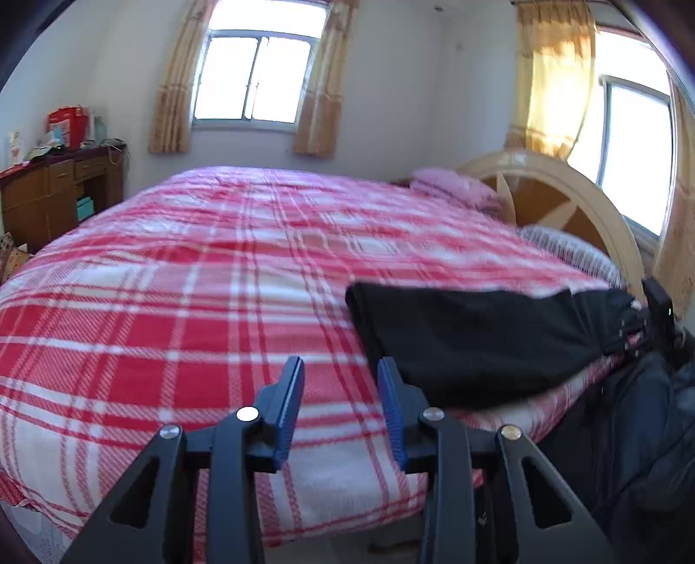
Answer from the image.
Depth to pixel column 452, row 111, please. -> about 1.86 meters
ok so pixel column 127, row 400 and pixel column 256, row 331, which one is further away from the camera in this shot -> pixel column 256, row 331
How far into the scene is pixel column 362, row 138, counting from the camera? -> about 2.15 meters
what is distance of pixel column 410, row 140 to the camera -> about 2.28 meters
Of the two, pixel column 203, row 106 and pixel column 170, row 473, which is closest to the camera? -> pixel column 170, row 473
